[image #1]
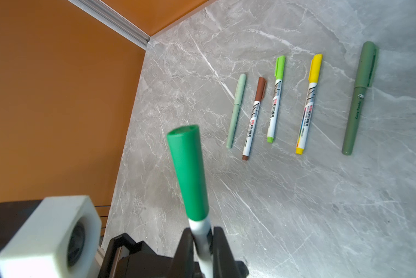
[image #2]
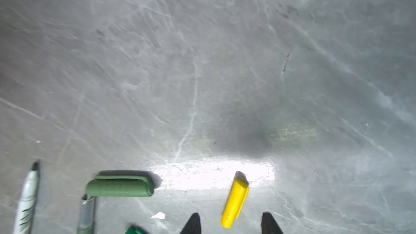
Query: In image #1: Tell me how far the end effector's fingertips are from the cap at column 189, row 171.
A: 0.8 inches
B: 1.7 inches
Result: B
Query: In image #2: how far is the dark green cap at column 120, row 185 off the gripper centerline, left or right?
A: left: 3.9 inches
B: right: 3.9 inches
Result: A
